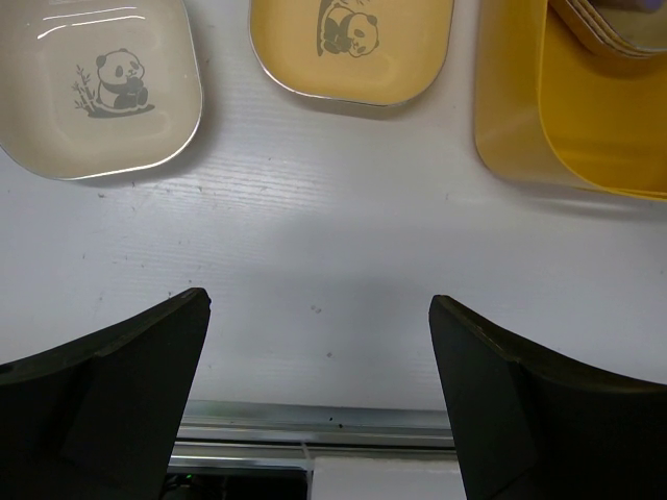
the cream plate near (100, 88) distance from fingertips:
270 millimetres
